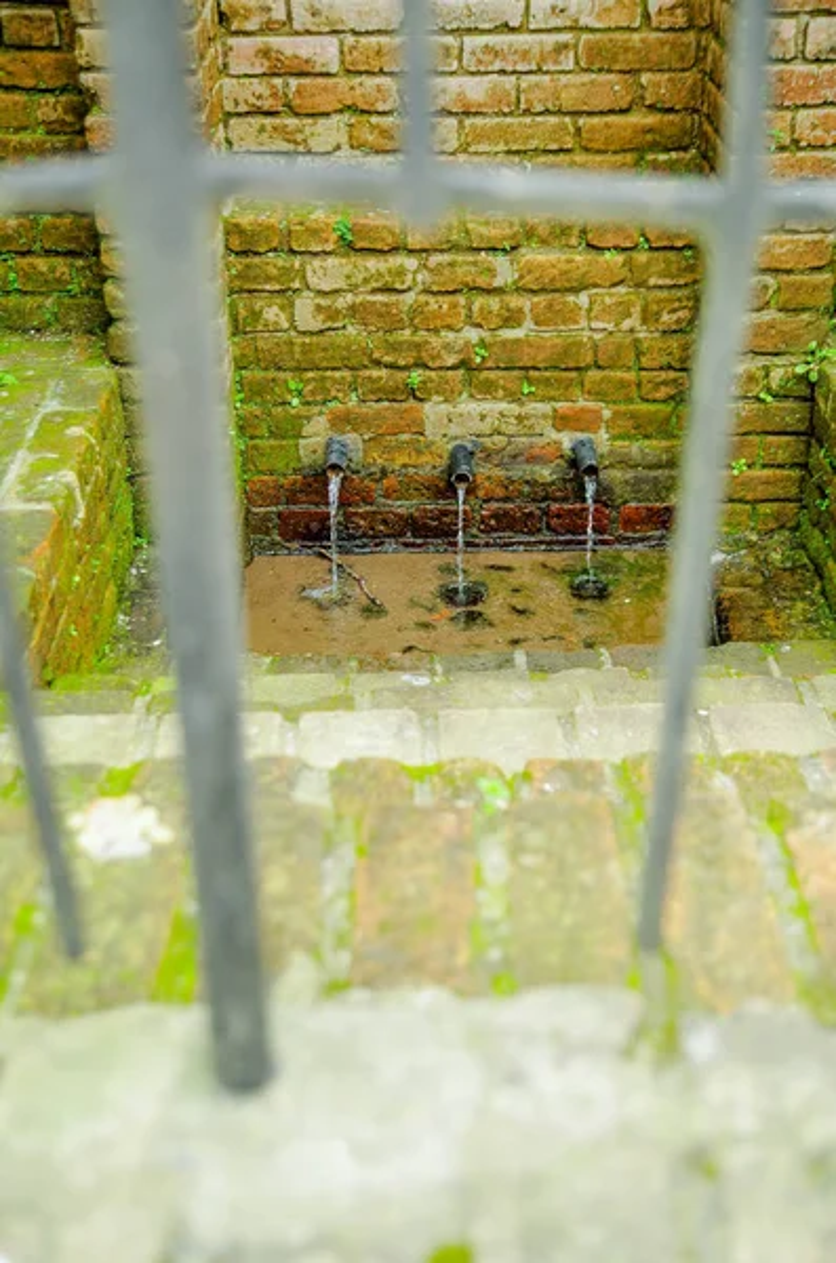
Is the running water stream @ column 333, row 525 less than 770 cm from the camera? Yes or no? Yes
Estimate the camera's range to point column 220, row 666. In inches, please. That's 76.1 in.
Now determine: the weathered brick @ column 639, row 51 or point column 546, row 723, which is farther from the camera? The weathered brick @ column 639, row 51 is more distant.
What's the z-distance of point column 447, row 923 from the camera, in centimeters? Around 221.3 cm.
